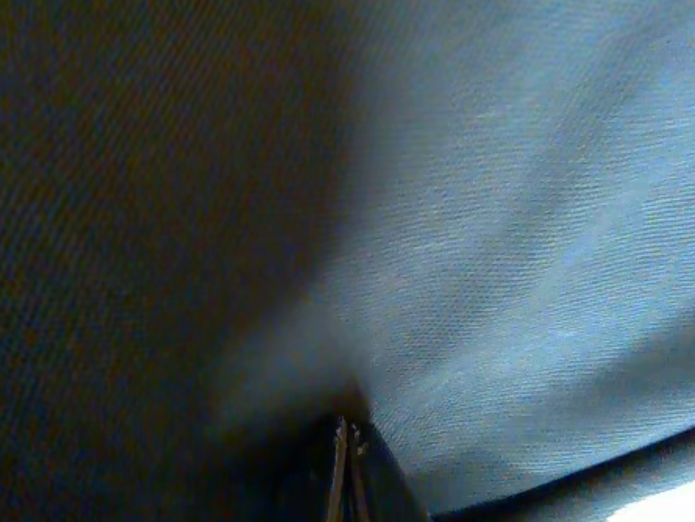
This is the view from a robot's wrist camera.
### Q: distance between point x=553, y=146 and point x=520, y=393 (mm)? Roughly is fine. Write numbers in words.
fifty-four millimetres

### Q: distance between point x=569, y=57 and point x=256, y=321 (mm)? Roughly is fine. Write numbers in words.
sixty-six millimetres

### Q: distance between point x=563, y=67 and point x=188, y=77 (mm)? Roughly is fine. Write numbers in words.
fifty-nine millimetres

### Depth reading at point x=256, y=321 (mm)? Roughly is fine. Write numbers in words.
eighty-two millimetres

### Where along the depth axis is point x=553, y=146, counting from the camera (mm)? Roughly is fine. Write numbers in words.
eighty-six millimetres

